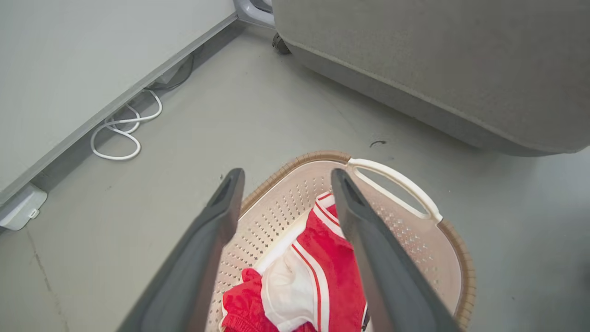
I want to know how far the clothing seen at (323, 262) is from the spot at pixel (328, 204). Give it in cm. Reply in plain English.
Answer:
The Euclidean distance from the clothing seen at (323, 262) to the spot at pixel (328, 204) measures 8.0cm.
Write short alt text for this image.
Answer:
Gripper fingers above a laundry basket holding red and white clothes on a grey floor.
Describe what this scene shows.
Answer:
A gripper's two dark fingers reach down over a pale basket with perforated sides that holds red and white clothing. The basket sits on a grey floor near a large grey piece of furniture. A white cable lies on the floor beside a pale panel on the left.
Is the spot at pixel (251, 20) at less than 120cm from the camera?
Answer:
Yep
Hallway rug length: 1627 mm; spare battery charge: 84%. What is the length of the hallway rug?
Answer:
The hallway rug is 1627 mm long.
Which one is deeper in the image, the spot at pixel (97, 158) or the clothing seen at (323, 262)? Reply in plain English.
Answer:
Looking at the clothing seen at (323, 262) and the spot at pixel (97, 158), the one further back is the spot at pixel (97, 158).
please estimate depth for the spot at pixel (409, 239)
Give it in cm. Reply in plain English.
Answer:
The distance from the camera to the spot at pixel (409, 239) is 28.5cm.
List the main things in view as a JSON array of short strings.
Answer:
["laundry basket", "red and white clothing", "gripper fingers", "white cable", "grey upholstered furniture", "white panel", "grey floor"]
